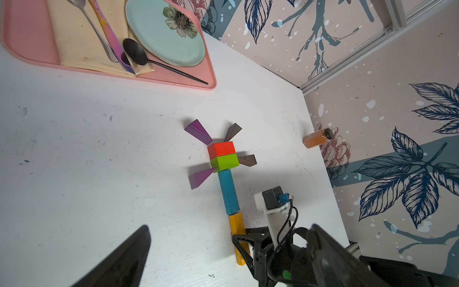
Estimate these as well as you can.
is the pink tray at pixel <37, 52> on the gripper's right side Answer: nope
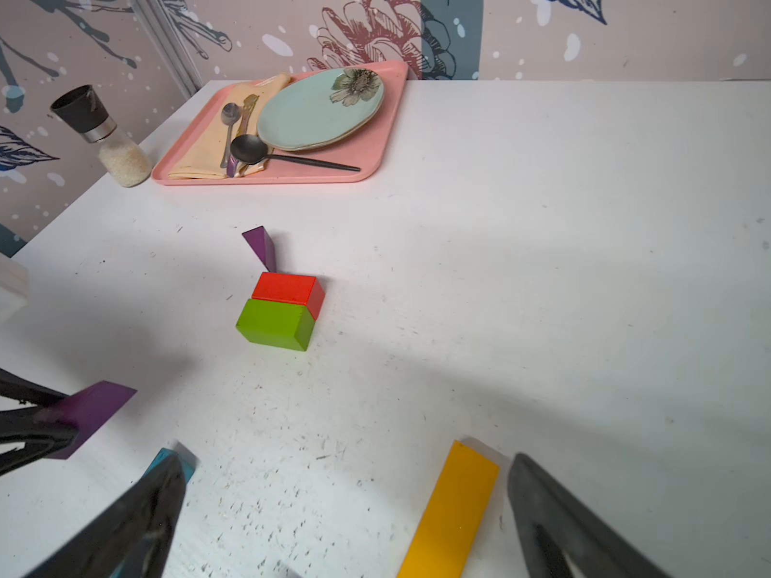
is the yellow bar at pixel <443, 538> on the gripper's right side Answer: yep
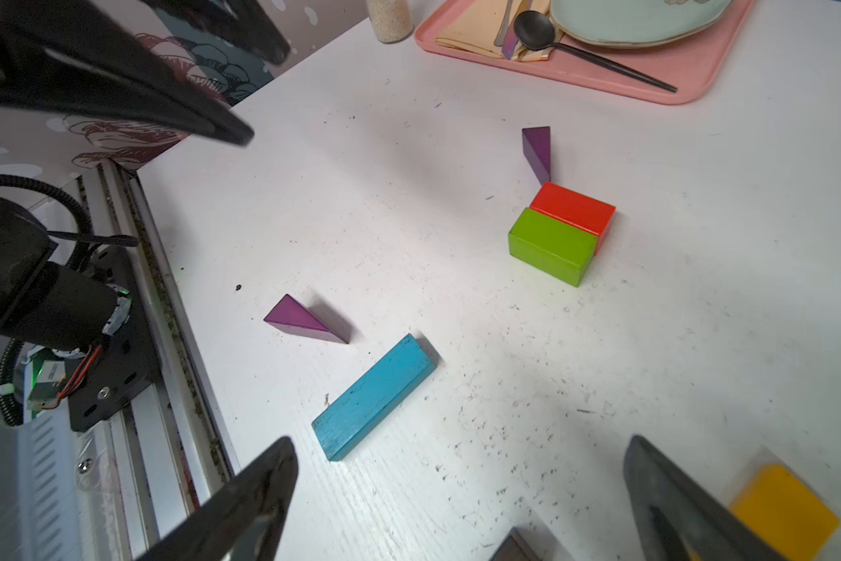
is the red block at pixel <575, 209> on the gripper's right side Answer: yep
